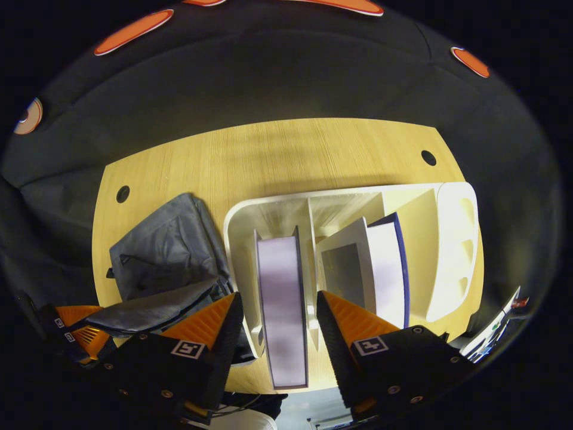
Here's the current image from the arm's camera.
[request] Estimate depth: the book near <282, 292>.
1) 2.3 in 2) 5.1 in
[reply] 2
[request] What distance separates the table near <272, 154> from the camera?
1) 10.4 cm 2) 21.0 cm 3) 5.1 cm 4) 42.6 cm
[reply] 4
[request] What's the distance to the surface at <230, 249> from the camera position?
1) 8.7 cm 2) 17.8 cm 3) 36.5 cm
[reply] 2
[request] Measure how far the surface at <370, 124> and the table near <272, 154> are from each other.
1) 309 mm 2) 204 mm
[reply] 1
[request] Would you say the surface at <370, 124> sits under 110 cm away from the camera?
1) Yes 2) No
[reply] 1
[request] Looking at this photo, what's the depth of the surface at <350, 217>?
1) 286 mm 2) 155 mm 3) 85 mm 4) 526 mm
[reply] 1
